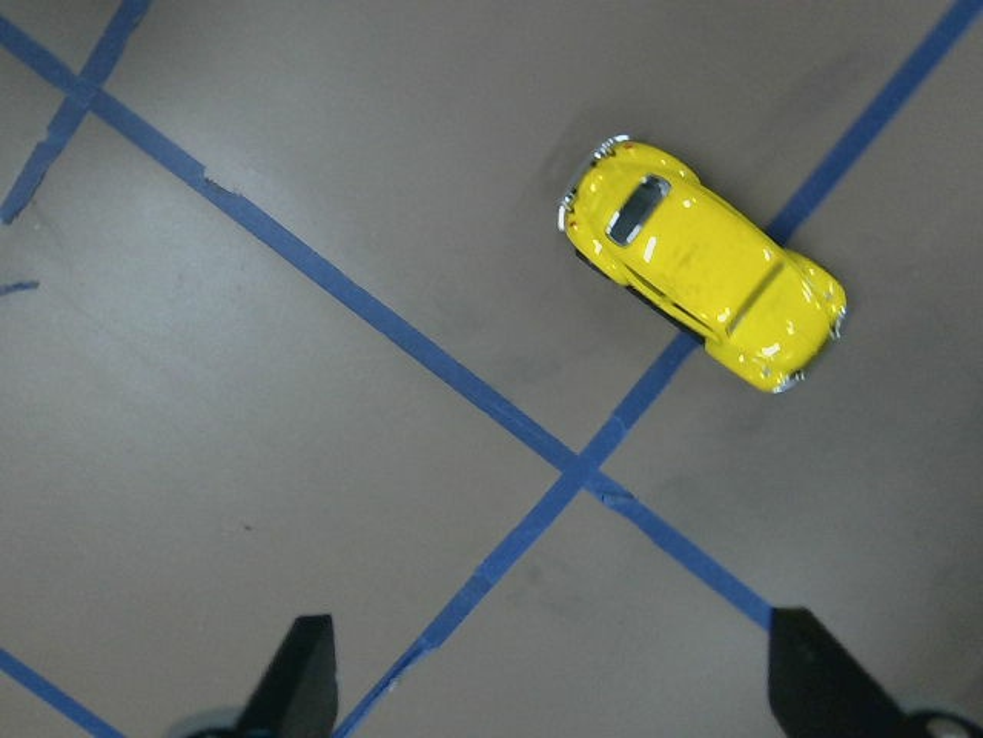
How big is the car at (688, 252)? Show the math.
True size ≈ 11.0 cm
Endpoints: (578, 170), (819, 351)
Size in the image = √((819 - 578)² + (351 - 170)²) = 301 px
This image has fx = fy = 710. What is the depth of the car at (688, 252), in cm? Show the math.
Distance = focal length · true size / size in the image = 710 · 11.0 / 301 = 25.9 cm
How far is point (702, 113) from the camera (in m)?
0.267
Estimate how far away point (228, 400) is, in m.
0.299
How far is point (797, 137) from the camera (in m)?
0.266
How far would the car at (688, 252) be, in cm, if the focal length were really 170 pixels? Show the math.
Distance = focal length · true size / size in the image = 170 · 11.0 / 301 = 6.2 cm
